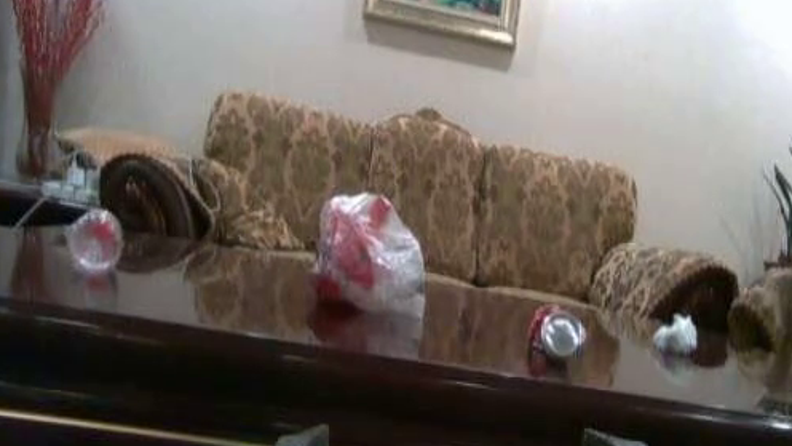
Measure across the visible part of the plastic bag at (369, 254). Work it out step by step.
Actual size ≈ 16.4 cm
Edges: (318, 254), (422, 254)
Apparent size = 422 - 318 = 104 px
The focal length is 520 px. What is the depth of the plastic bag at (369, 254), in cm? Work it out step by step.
Distance = focal length * actual size / apparent size = 520 * 16.4 / 104 = 82.0 cm
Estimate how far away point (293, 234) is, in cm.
232.6
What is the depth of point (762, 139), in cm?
287.1
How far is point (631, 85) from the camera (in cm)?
280.5
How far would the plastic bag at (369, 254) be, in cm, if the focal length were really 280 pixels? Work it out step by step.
Distance = focal length * actual size / apparent size = 280 * 16.4 / 104 = 44.2 cm
